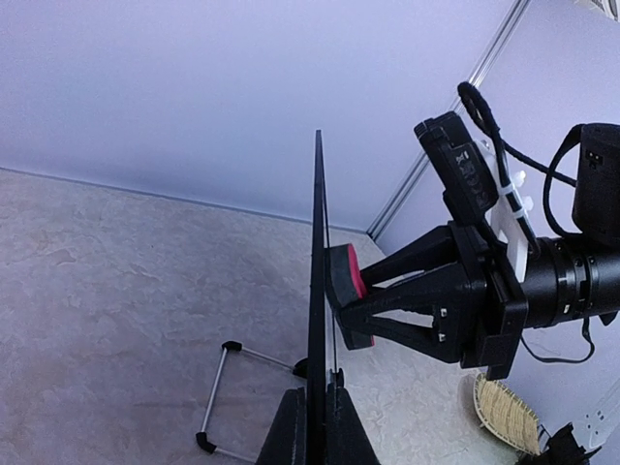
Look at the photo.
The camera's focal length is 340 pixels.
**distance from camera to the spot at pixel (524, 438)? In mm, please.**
around 453 millimetres

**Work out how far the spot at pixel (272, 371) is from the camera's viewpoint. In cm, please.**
around 42.0 centimetres

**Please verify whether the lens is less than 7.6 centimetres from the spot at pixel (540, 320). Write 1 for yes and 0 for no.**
0

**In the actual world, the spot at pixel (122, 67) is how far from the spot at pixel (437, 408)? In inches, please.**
around 30.4 inches

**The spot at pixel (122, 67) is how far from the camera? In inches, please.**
around 17.9 inches

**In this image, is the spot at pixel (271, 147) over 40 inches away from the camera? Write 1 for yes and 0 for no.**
0

